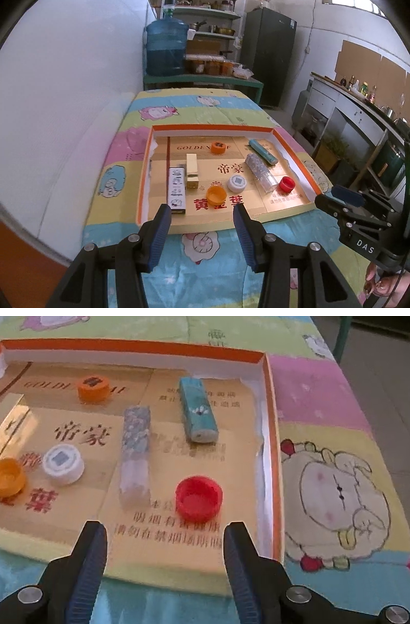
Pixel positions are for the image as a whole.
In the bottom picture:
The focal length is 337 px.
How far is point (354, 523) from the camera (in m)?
0.208
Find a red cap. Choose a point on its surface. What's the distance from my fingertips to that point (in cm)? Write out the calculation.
Where the fingertips would meet: at (170, 535), depth ≈ 12.9 cm
Red cap: at (199, 496), depth ≈ 22.2 cm
Forward = object depth − fingertip depth = 22.2 − 12.9 = 9.3 cm
Right of the fingertips ≈ 2.0 cm
Down from the fingertips ≈ -0.1 cm
Total distance = √(forward² + right² + down²) = √(9.3² + 2.0² + (-0.1)²) = 9.5 cm
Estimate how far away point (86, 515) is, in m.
0.217
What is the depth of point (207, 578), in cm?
16.2
